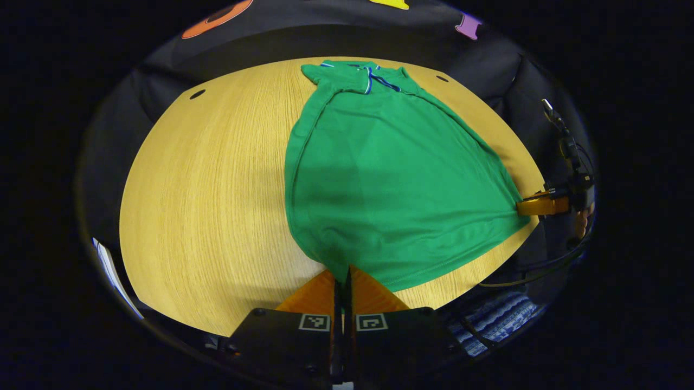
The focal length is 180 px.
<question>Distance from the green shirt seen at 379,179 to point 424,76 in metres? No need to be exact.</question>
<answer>0.55 metres</answer>
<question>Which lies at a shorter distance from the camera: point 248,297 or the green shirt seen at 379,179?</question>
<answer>point 248,297</answer>
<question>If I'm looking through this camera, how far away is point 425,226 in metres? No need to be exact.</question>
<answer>0.19 metres</answer>
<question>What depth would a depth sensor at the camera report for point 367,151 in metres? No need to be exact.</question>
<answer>0.21 metres</answer>
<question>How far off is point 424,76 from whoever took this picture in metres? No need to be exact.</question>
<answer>0.41 metres</answer>
